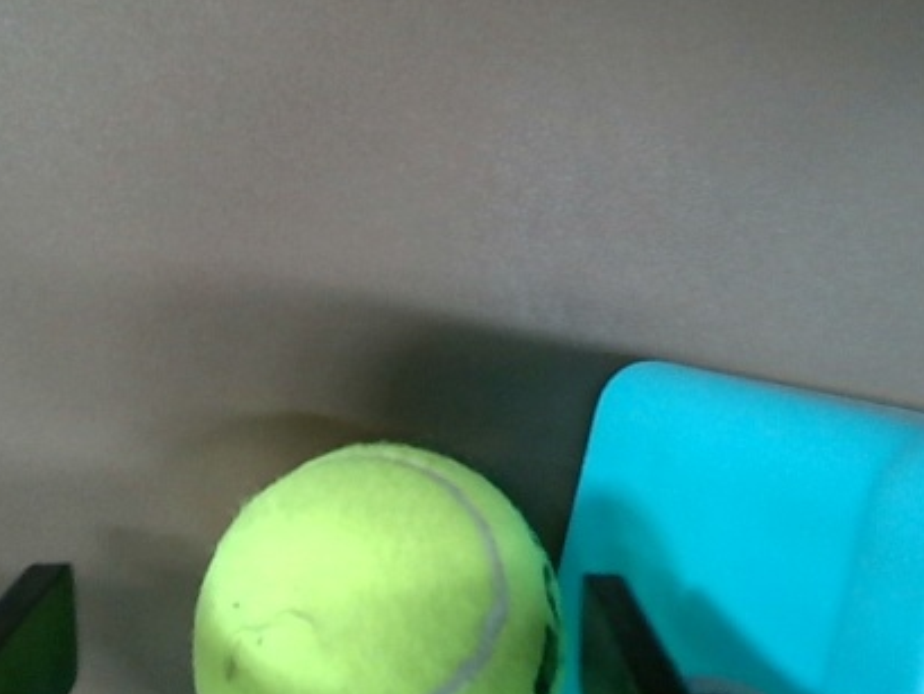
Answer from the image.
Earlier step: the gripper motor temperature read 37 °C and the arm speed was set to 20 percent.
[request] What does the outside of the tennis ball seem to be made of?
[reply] It seems to be covered in fuzzy felt.
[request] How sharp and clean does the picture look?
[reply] The picture is somewhat soft and grainy.
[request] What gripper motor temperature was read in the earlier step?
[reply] The gripper motor temperature was 37 °C.
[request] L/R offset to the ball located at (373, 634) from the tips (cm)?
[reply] right by 0.8
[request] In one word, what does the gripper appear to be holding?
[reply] Nothing
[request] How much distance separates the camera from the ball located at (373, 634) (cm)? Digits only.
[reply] 13.3
